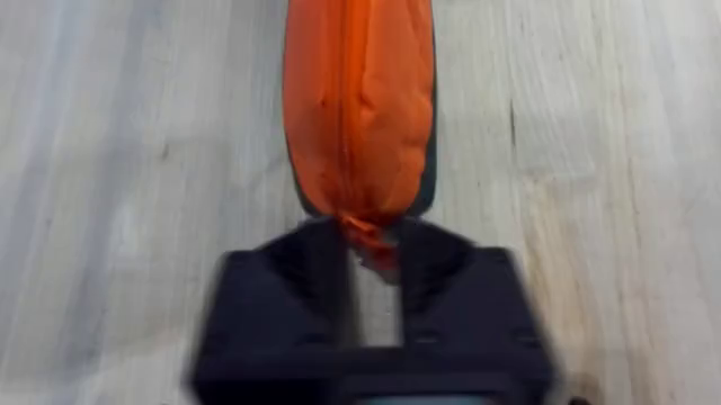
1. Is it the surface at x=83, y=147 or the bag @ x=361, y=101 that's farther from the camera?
surface at x=83, y=147
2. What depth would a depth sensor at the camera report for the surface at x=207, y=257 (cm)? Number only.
23.0
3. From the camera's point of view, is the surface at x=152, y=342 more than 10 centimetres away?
Yep
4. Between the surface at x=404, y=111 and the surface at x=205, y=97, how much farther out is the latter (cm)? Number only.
6.4
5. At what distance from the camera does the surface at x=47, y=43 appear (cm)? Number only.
27.5
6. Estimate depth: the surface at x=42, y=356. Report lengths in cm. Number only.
21.8
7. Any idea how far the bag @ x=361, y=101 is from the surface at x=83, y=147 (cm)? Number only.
18.5
